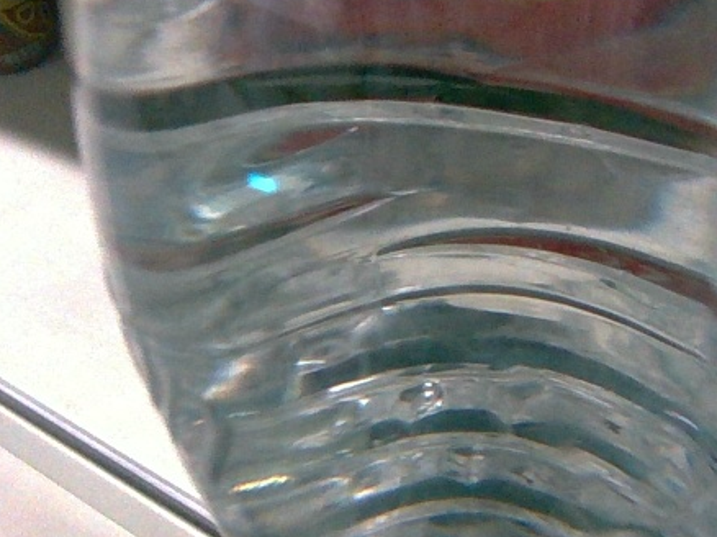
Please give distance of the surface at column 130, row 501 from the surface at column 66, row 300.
roughly 4.0 in

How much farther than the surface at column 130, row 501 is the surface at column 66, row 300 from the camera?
roughly 2.4 in

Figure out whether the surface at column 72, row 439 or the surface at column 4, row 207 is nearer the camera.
the surface at column 72, row 439

